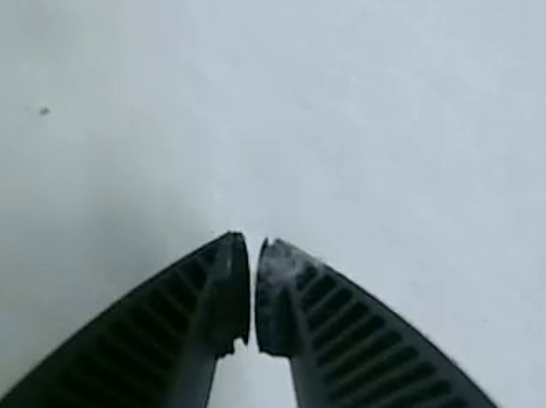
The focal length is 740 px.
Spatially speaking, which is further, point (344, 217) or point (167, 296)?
point (344, 217)

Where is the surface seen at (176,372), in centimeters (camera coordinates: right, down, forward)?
(-1.3, 2.3, 10.4)

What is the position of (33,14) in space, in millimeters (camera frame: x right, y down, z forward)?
(-48, -38, 153)

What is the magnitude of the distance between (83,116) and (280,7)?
49mm

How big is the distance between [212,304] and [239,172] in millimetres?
50

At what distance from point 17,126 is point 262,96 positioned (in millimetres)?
51

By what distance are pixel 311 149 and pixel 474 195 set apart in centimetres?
4.2

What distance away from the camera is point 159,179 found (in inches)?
6.27

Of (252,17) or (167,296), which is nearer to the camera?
(167,296)

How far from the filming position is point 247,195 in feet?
0.538

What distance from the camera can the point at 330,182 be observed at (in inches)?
6.61

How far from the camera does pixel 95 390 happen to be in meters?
0.099

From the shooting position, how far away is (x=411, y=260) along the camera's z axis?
0.566 ft

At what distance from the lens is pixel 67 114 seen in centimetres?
15.4

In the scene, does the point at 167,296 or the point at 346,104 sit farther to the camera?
the point at 346,104

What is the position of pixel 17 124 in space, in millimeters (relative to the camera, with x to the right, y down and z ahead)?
(-51, -16, 152)

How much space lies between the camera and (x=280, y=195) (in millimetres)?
166

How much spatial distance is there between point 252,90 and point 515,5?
70 mm

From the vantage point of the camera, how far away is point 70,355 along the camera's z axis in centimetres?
10.4

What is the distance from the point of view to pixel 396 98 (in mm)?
171

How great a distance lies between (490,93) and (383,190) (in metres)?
0.037
